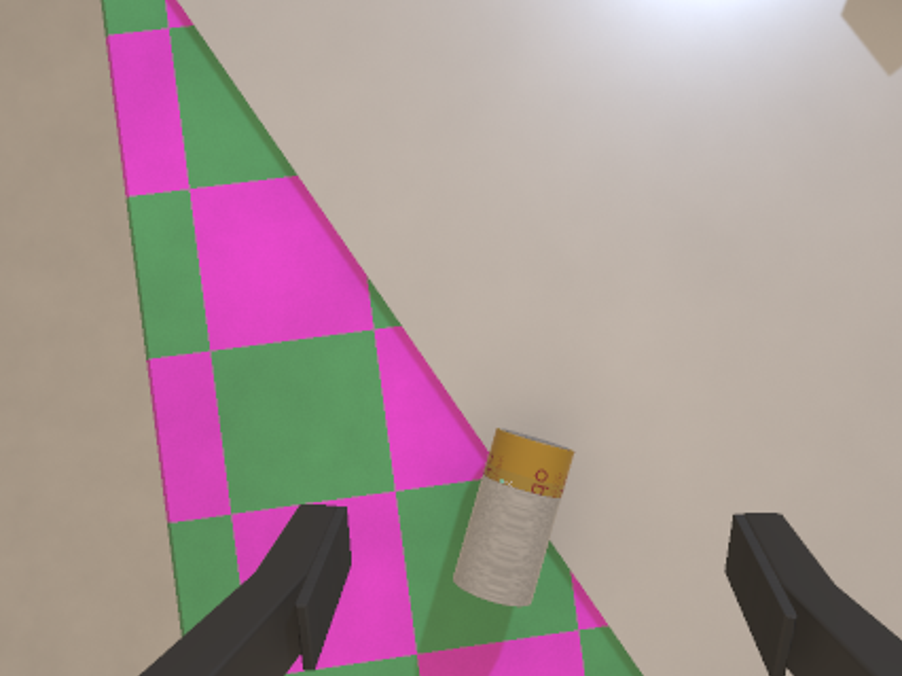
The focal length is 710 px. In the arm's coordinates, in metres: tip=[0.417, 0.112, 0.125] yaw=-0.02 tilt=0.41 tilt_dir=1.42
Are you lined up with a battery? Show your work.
Battery: at (513, 518)
Going straight down, the gripper lands at: (524, 507)
Offset right in the picture: about -0.003 m
Offset up in the picture: about -0.004 m
Picture right, in the arm's axes = (cos(yaw), sin(yaw)) = (cos(-0.02), sin(-0.02)) = (1.000, -0.020)
Picture up, in the arm's axes = (-sin(yaw), cos(yaw)) = (0.020, 1.000)
Move = offset right * picture right + offset up * picture up = -0.003 * (1.000, -0.020) + (-0.004) * (0.020, 1.000) = (-0.003, -0.004) m
New position = tip + move = (0.417, 0.112) + (-0.003, -0.004) = (0.414, 0.108) m
Length of the move = sqrt((-0.003)^2 + (-0.004)^2) = 0.005 m
Lined up (within 0.02 m)? 0.005 < 0.02, so yes
